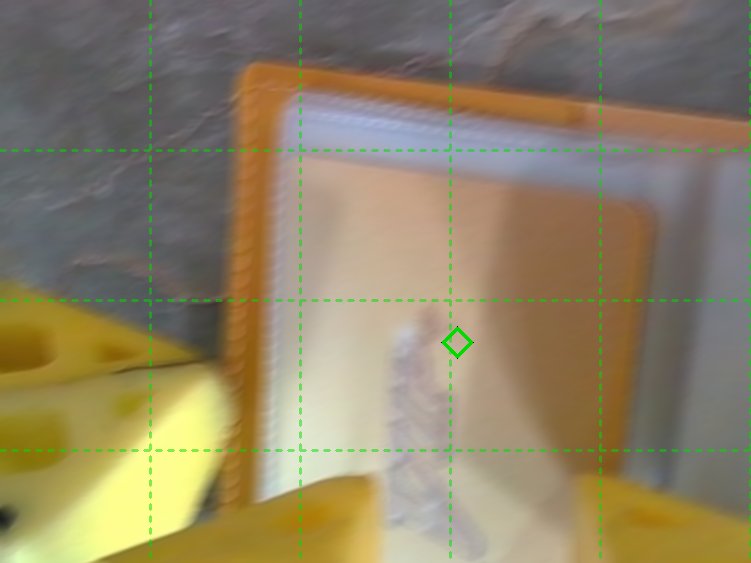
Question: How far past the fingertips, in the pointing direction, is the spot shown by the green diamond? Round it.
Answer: Around 0.02 m to go.

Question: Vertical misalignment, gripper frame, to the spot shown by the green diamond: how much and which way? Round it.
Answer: It's 0.01 m up.

